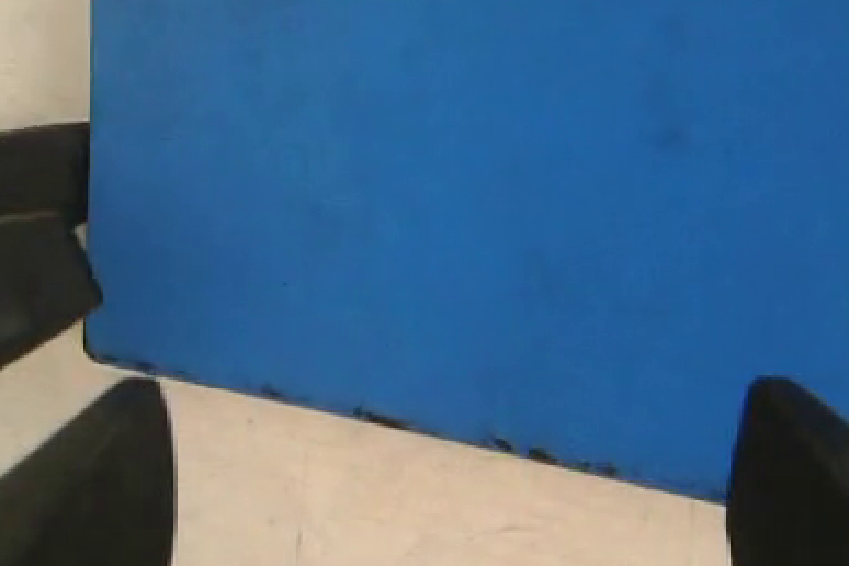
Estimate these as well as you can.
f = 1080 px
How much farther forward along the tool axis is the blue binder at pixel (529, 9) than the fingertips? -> The forward offset of the blue binder at pixel (529, 9) from the gripper's fingertips along the gripper's pointing direction is 9.7cm.
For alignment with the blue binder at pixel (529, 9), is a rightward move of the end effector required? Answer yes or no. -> Yes.
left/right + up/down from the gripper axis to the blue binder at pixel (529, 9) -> In the end effector's frame, pointing the fingers straight at the blue binder at pixel (529, 9) calls for a shift of 1.6cm right and 2.9cm up.
